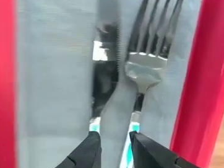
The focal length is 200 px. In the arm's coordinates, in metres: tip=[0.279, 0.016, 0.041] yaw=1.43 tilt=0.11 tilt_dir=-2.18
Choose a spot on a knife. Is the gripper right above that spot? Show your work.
Knife: at (106, 67)
Spot straight below the gripper: (120, 110)
Offset right in the picture ~ -0.011 m
Offset up in the picture ~ 0.033 m
Picture right, in the arm's axes = (cos(yaw), sin(yaw)) = (cos(1.43), sin(1.43)) = (0.140, 0.990)
Picture up, in the arm's axes = (-sin(yaw), cos(yaw)) = (-0.990, 0.140)
Move = offset right * picture right + offset up * picture up = -0.011 * (0.140, 0.990) + 0.033 * (-0.990, 0.140) = (-0.034, -0.006) m
Target = tip + move = (0.279, 0.016) + (-0.034, -0.006) = (0.245, 0.010) m
Distance to move = sqrt((-0.034)**2 + (-0.006)**2) = 0.035 m
Lined up (within 0.02 m)? 0.035 >= 0.02, so no
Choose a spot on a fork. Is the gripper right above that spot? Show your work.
Fork: at (146, 61)
Spot straight below the gripper: (120, 110)
Offset right in the picture ~ 0.017 m
Offset up in the picture ~ 0.037 m
Picture right, in the arm's axes = (cos(yaw), sin(yaw)) = (cos(1.43), sin(1.43)) = (0.140, 0.990)
Picture up, in the arm's axes = (-sin(yaw), cos(yaw)) = (-0.990, 0.140)
Move = offset right * picture right + offset up * picture up = 0.017 * (0.140, 0.990) + 0.037 * (-0.990, 0.140) = (-0.034, 0.022) m
Target = tip + move = (0.279, 0.016) + (-0.034, 0.022) = (0.245, 0.038) m
Distance to move = sqrt((-0.034)**2 + 0.022**2) = 0.040 m
Lined up (within 0.02 m)? 0.040 >= 0.02, so no
